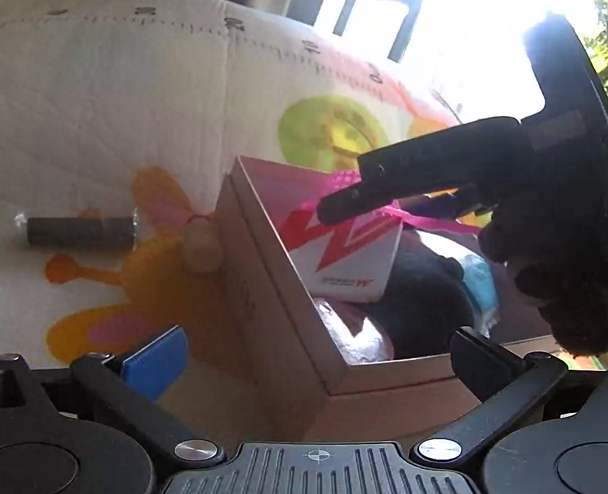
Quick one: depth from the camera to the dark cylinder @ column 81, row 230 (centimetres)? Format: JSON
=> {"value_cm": 24.1}
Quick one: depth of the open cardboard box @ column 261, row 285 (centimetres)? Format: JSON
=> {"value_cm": 21.9}
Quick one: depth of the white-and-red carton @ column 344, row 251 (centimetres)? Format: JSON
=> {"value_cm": 24.7}
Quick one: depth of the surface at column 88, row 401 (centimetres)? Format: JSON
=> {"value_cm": 8.1}
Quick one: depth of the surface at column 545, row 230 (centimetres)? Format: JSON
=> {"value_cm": 17.5}
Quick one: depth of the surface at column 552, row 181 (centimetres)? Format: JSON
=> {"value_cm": 16.5}
